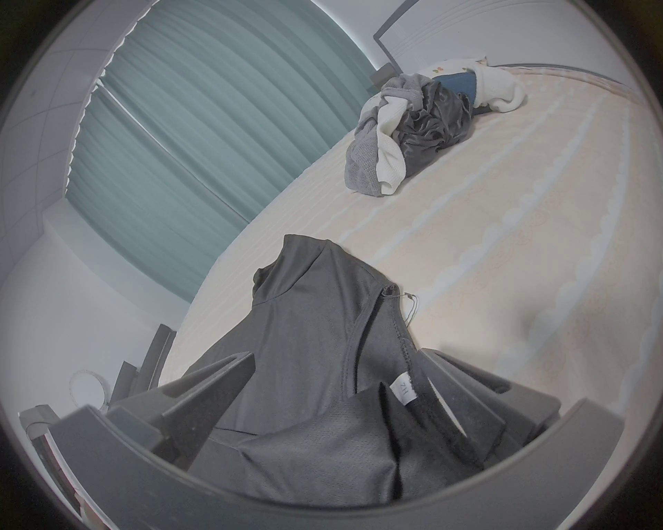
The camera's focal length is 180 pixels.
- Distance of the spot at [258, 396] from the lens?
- 17.6 centimeters from the camera.
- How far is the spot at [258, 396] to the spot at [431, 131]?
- 42.3 centimeters or so.
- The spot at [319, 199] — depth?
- The depth is 45.6 centimeters.
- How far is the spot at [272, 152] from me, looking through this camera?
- Roughly 131.0 centimeters from the viewpoint.
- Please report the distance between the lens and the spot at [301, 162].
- 140.6 centimeters from the camera.
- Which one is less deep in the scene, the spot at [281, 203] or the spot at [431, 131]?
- Should be the spot at [431, 131].
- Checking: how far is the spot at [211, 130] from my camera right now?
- The camera is 107.8 centimeters from the spot at [211, 130].
